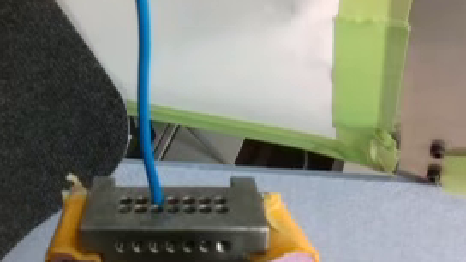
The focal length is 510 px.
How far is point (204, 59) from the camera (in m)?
0.407
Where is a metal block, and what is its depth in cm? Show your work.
Position in the image: (208, 228)
Edges: (83, 220), (264, 220)
Size in the image = 264 - 83 = 181 px
Physical size ≈ 4.0 cm
Distance = focal length × physical size / size in the image = 510 × 4.0 / 181 = 11.3 cm
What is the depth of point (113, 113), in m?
0.475
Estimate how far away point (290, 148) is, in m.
0.467
